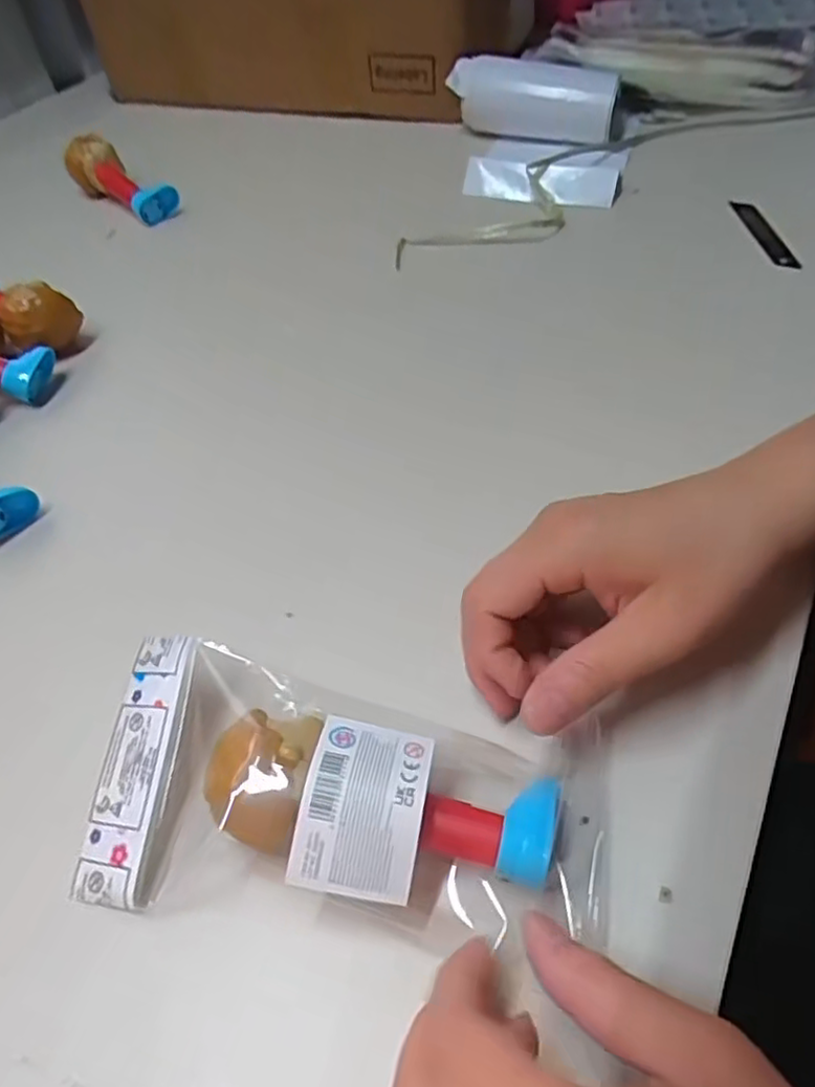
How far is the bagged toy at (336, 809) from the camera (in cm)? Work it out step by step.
Edge pixels: (101, 768), (605, 816)
Actual size ≈ 18.4 cm
Size in the image = √((605 − 101)² + (816 − 768)²) = 506 px
Focal length ≈ 680 px
Distance = focal length × actual size / size in the image = 680 × 18.4 / 506 = 24.7 cm
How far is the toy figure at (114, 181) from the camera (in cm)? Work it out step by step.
Edge pixels: (67, 144), (171, 217)
Actual size ≈ 11.0 cm
Size in the image = √((171 − 67)² + (217 − 144)²) = 127 px
Distance = focal length × actual size / size in the image = 680 × 11.0 / 127 = 58.9 cm
